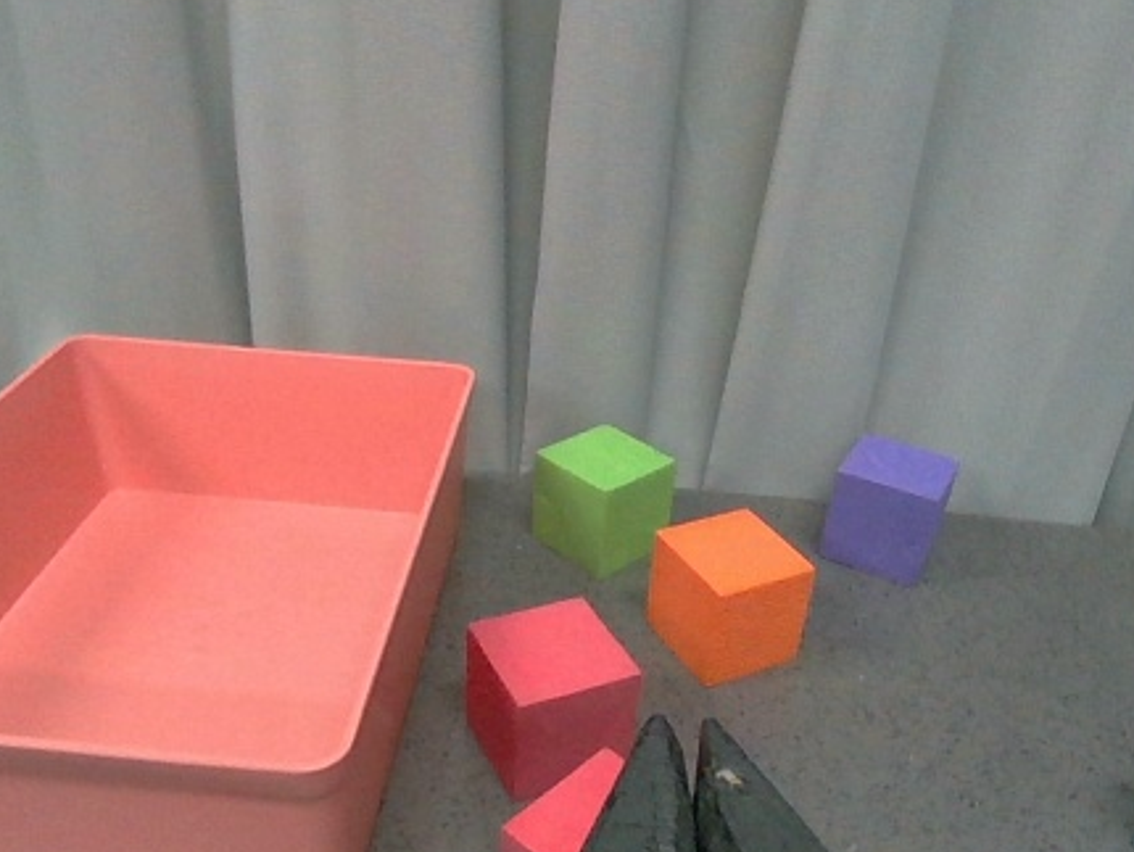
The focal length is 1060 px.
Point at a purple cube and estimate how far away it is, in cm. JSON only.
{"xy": [892, 494], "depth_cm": 61.0}
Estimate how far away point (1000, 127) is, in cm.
58.6
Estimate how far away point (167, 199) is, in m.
0.645
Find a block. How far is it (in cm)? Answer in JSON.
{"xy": [726, 581], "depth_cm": 52.2}
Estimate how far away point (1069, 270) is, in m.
0.612
